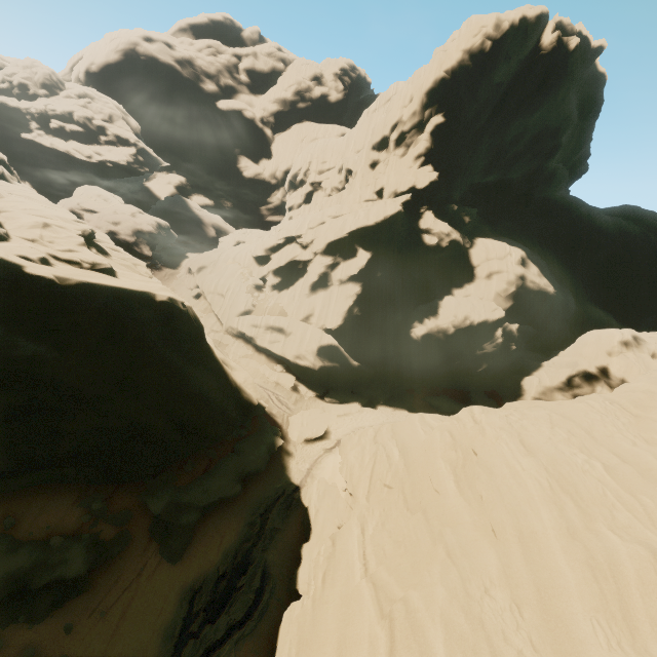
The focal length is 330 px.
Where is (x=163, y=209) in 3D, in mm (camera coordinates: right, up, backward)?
(-36238, 26078, -72250)

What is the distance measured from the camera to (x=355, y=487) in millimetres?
17000

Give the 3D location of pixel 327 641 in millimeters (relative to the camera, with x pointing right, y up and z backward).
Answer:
(-15, -8943, -9398)

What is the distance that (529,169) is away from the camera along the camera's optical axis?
140 feet

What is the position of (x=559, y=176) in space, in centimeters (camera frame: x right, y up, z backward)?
(3074, 2024, -4362)

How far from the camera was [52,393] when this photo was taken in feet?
41.2

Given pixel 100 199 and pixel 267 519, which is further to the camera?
pixel 100 199

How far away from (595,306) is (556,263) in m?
7.04

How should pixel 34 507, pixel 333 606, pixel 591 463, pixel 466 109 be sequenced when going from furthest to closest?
pixel 466 109
pixel 34 507
pixel 591 463
pixel 333 606

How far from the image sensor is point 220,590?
1516 cm

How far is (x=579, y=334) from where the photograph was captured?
3888cm

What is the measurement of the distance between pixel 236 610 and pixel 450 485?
11066mm

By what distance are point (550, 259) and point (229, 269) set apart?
1579 inches

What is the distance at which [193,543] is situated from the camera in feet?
52.6

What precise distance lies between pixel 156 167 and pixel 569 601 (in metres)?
81.5

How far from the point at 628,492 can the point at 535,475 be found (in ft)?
8.75

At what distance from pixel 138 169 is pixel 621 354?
77.1 meters

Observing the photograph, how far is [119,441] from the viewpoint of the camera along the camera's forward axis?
1450cm

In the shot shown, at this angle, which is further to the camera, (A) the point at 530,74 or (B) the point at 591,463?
(A) the point at 530,74

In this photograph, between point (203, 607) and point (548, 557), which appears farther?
point (203, 607)

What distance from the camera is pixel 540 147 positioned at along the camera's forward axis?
40625 millimetres

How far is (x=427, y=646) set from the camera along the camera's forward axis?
24.5 ft

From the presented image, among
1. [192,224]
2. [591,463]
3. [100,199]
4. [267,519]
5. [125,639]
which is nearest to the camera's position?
[591,463]
